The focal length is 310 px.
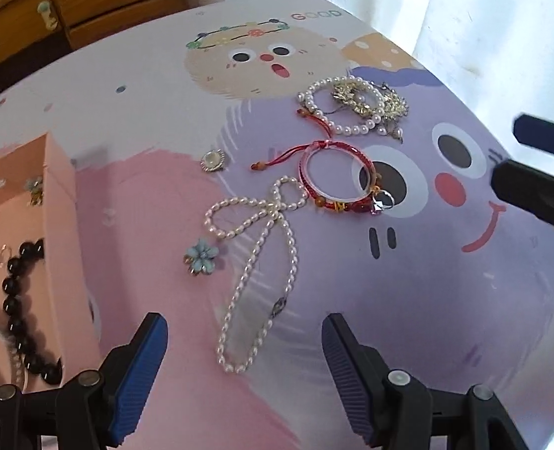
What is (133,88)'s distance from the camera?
256 mm

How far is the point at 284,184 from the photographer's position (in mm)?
216

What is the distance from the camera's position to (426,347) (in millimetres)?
172

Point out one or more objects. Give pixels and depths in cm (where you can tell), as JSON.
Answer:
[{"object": "pearl bow necklace", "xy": [253, 260]}, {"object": "black bead bracelet", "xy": [12, 305]}, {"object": "pearl bracelet", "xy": [332, 113]}, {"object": "blue flower brooch", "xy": [201, 257], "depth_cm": 18.0}, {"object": "table", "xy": [452, 295], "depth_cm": 18.9}, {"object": "pink box", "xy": [54, 199], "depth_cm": 15.6}]

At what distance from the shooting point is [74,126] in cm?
23.2

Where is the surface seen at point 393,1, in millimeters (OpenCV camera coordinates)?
(157, -284, 292)

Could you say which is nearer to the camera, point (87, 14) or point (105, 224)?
point (105, 224)

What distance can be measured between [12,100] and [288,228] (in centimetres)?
37.6

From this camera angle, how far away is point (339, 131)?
0.785 feet

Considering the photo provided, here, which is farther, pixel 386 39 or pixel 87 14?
pixel 87 14

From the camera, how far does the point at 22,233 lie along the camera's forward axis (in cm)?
17.7

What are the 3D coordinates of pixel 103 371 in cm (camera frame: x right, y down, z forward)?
(-4.9, 4.3, 7.1)

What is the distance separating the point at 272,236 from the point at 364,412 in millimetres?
139

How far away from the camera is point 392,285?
7.45 inches

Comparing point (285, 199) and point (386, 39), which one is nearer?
point (285, 199)

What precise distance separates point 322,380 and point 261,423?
4.3cm

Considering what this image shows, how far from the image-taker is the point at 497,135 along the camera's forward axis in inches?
10.81

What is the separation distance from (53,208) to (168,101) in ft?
0.48
